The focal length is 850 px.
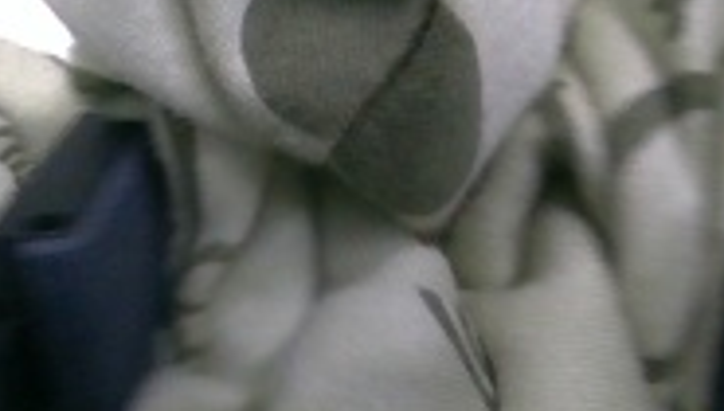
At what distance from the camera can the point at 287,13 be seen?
0.273ft

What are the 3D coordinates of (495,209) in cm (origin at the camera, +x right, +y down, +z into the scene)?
(1.4, 0.0, 9.2)

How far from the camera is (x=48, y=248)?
0.077m

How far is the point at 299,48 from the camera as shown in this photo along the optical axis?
83 millimetres

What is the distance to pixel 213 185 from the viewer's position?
0.092 metres

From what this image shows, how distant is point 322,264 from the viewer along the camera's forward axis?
93 mm

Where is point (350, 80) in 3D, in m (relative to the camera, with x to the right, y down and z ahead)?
(-0.001, -0.012, 0.084)

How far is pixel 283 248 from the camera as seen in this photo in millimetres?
93

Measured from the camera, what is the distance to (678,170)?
8.5 centimetres

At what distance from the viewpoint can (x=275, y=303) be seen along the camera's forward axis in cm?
9.1

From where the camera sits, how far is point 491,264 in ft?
0.301
